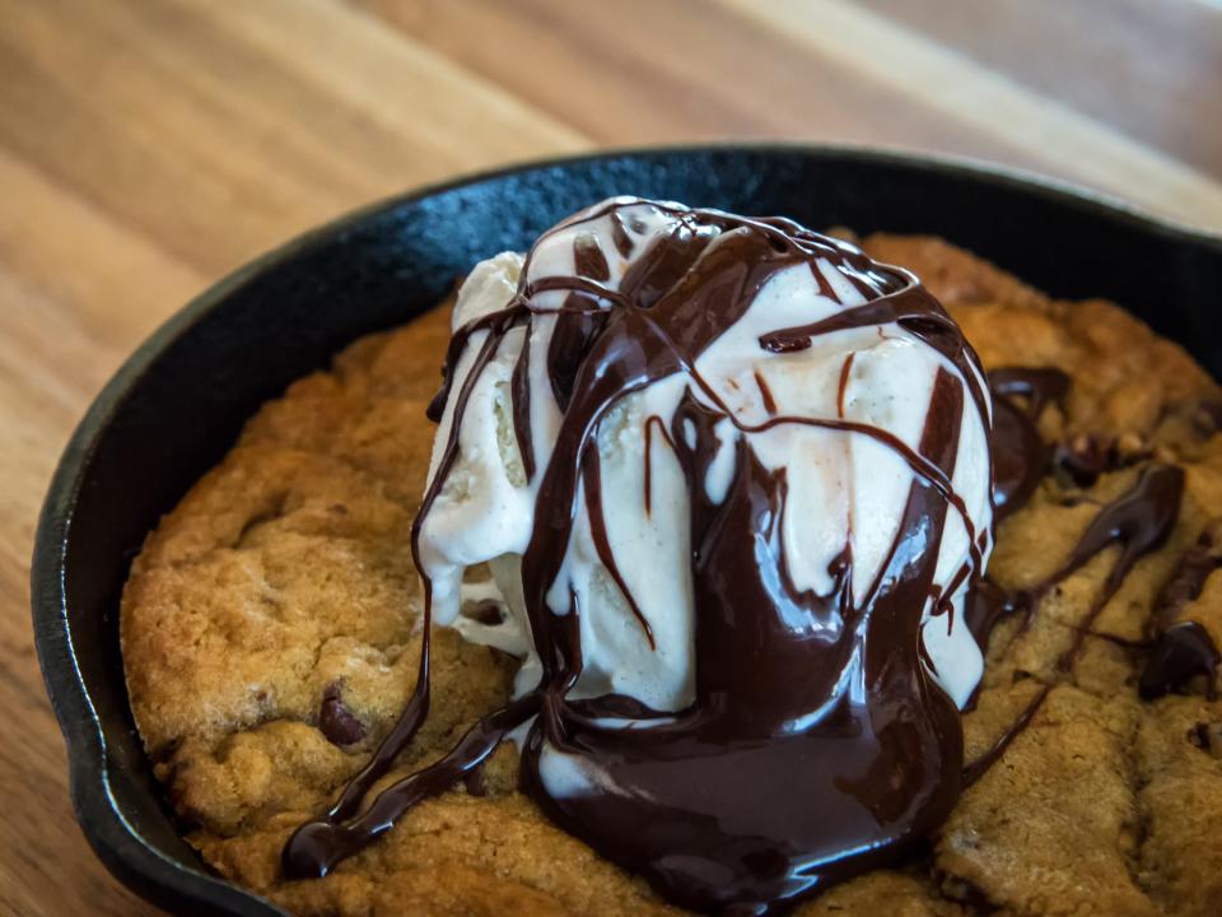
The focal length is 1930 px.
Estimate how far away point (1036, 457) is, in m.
0.26
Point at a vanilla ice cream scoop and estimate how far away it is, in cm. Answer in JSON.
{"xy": [642, 440], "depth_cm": 21.5}
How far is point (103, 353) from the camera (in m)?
0.30
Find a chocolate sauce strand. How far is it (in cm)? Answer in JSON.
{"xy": [1105, 531], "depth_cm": 24.7}
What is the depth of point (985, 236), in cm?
28.5
